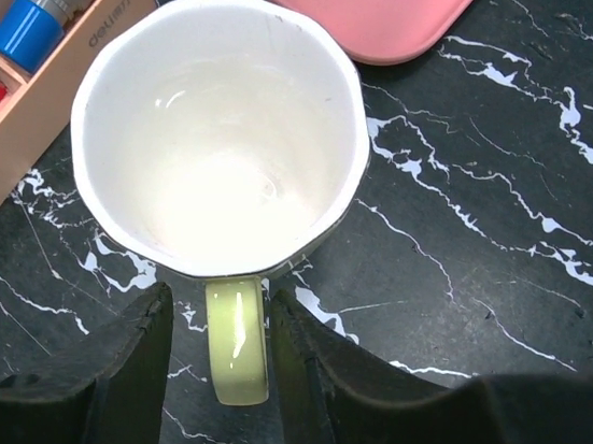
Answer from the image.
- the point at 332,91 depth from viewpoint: 13.9 cm
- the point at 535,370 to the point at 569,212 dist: 7.7 cm
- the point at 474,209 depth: 24.2 cm
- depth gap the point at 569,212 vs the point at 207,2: 10.8 cm
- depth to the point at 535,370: 22.8 cm
